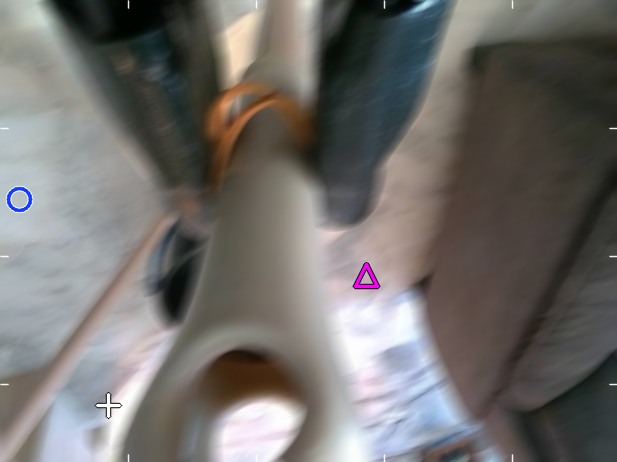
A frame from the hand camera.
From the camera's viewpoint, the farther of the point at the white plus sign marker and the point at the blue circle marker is the point at the white plus sign marker.
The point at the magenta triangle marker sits 51.3 inches from the camera.
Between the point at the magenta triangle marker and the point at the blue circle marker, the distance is 37.0 inches.
